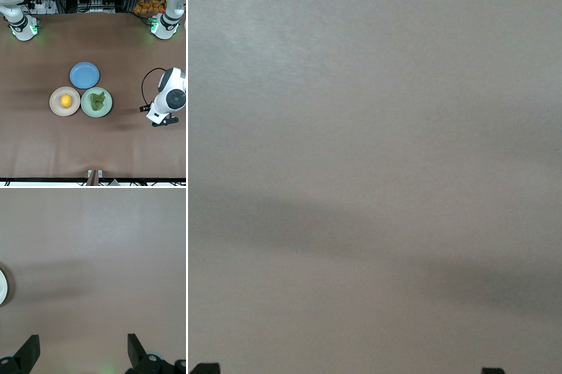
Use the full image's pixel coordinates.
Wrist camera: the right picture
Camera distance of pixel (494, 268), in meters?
0.276
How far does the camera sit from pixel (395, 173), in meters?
0.272
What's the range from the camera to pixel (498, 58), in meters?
0.251
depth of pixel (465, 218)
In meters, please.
0.272
